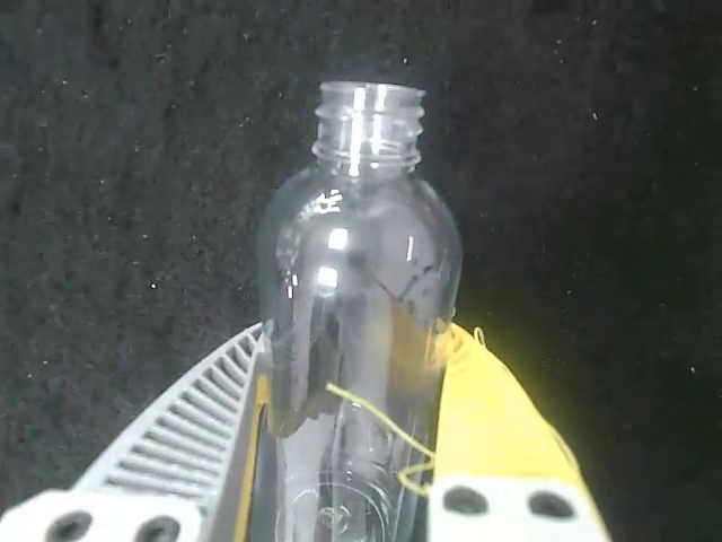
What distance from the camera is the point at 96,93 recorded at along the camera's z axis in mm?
145

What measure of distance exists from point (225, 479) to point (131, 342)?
0.082 m

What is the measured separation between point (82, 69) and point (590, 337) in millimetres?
160

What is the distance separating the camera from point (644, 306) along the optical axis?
5.50 inches

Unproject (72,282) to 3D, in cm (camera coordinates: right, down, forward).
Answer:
(-8.0, 0.5, 15.1)

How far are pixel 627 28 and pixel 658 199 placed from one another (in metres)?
0.045

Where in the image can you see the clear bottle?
(359, 294)

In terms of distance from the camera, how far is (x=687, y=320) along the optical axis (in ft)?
0.456

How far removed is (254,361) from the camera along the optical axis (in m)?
0.111

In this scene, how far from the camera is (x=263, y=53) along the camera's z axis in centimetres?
14.1

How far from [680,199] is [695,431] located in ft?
0.210

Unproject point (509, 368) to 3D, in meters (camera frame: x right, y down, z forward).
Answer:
(0.045, 0.029, 0.144)

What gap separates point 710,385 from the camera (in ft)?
0.460

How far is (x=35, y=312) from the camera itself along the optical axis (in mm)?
152

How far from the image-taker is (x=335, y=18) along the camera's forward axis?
5.48 inches
